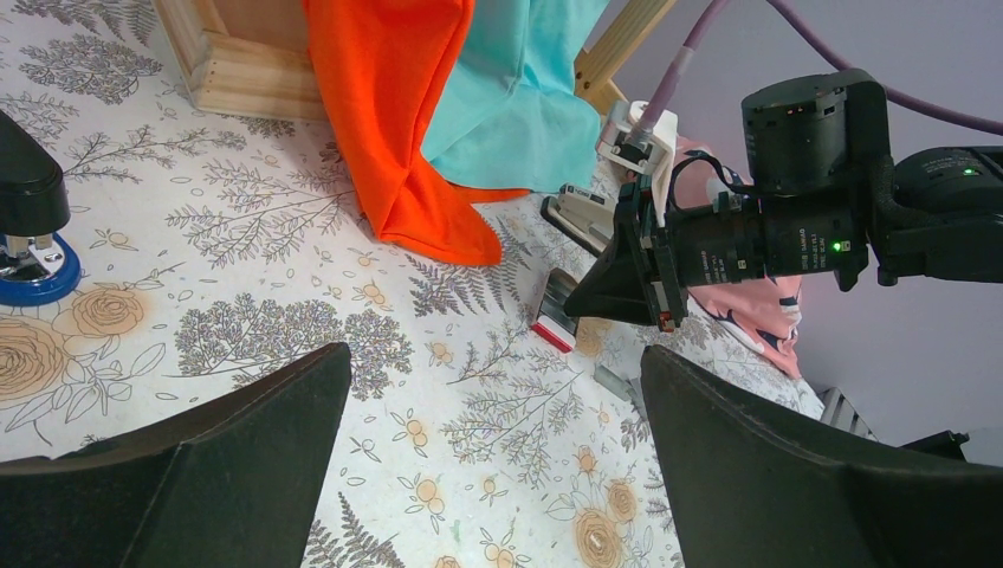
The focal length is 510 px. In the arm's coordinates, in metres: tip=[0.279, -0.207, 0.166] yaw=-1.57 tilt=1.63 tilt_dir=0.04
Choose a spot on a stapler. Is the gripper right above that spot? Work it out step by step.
Stapler: at (39, 263)
Where the gripper would land: (317, 516)
Error right in the picture: about -0.151 m
Error up in the picture: about 0.072 m
Picture right, in the arm's axes = (cos(yaw), sin(yaw)) = (cos(-1.57), sin(-1.57)) = (0.001, -1.000)
Picture up, in the arm's axes = (-sin(yaw), cos(yaw)) = (1.000, 0.001)
Move = error right * picture right + error up * picture up = -0.151 * (0.001, -1.000) + 0.072 * (1.000, 0.001) = (0.072, 0.151) m
Target = tip + move = (0.279, -0.207) + (0.072, 0.151) = (0.351, -0.056) m
Length of the move = sqrt(0.072^2 + 0.151^2) = 0.167 m
Lined up (within 0.02 m)? 0.167 >= 0.02, so no
